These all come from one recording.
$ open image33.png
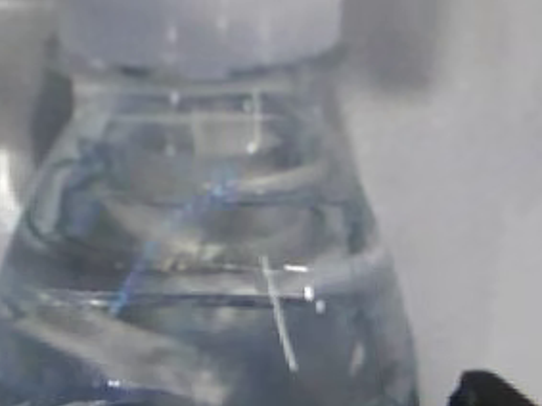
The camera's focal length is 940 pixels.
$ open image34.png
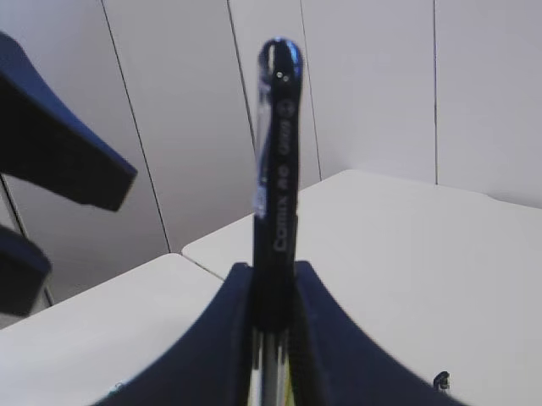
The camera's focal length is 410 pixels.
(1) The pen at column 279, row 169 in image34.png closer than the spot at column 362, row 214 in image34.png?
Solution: Yes.
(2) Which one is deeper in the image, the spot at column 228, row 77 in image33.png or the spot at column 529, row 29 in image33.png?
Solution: spot at column 529, row 29 in image33.png
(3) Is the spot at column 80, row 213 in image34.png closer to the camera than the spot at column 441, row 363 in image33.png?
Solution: No.
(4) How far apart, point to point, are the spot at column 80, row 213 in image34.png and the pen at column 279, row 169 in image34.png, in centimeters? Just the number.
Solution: 140.6
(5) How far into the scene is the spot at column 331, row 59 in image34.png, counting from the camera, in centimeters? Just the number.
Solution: 123.7
